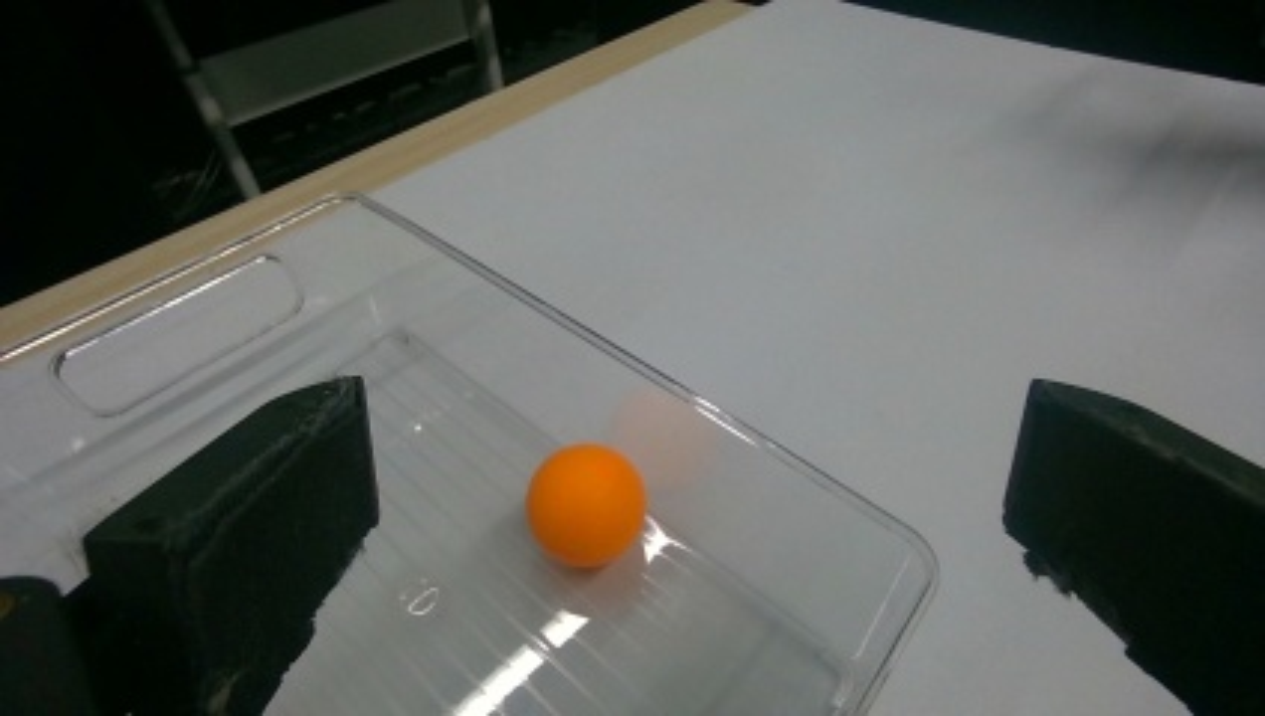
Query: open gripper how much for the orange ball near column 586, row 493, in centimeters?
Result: 3.9 cm
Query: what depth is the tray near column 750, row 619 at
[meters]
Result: 0.218 m
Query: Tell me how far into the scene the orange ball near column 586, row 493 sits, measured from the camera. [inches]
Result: 8.1 in
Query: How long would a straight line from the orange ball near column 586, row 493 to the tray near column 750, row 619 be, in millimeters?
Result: 71 mm
